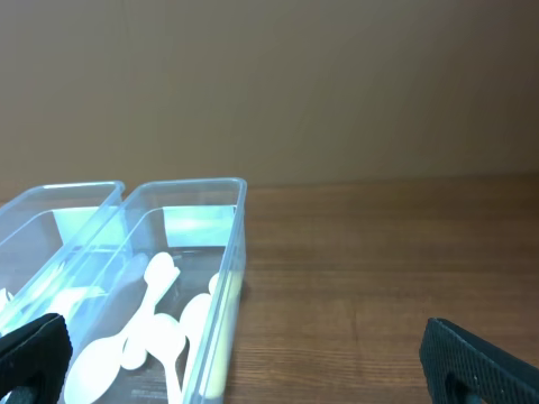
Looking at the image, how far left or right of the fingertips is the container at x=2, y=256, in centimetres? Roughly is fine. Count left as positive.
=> 27
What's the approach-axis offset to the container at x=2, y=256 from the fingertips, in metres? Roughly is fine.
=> 0.26
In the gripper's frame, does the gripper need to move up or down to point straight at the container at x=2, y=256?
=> down
